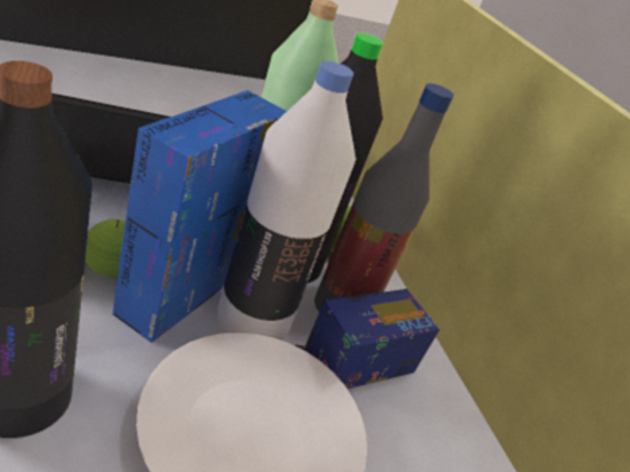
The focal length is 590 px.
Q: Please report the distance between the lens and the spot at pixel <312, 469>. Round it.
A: About 0.55 metres.
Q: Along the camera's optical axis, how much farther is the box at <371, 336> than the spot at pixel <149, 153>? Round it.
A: About 0.11 metres further away.
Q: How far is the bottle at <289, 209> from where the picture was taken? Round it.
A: 0.55 metres, roughly.
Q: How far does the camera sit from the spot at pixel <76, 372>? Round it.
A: Depth: 0.56 metres.
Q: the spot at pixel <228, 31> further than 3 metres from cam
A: nope
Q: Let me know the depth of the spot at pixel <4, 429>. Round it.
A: About 0.49 metres from the camera.
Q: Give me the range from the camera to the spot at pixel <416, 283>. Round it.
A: Depth: 1.17 metres.
